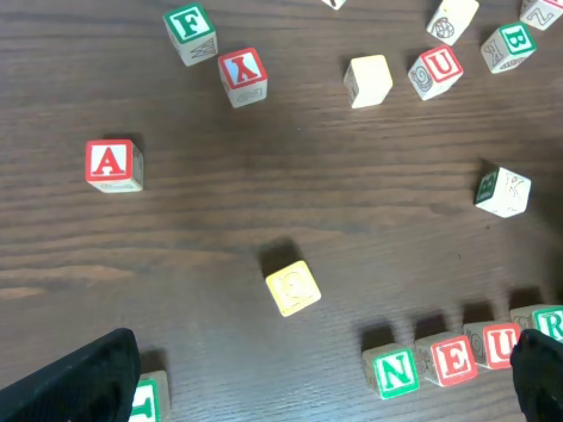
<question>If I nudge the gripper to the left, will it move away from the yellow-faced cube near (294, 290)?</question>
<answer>No</answer>
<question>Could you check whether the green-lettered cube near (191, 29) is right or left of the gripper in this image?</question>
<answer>Left</answer>
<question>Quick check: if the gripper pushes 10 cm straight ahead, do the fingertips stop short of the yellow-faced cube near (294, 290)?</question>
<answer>Yes</answer>
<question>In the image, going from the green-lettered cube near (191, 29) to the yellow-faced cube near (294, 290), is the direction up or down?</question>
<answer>Down</answer>
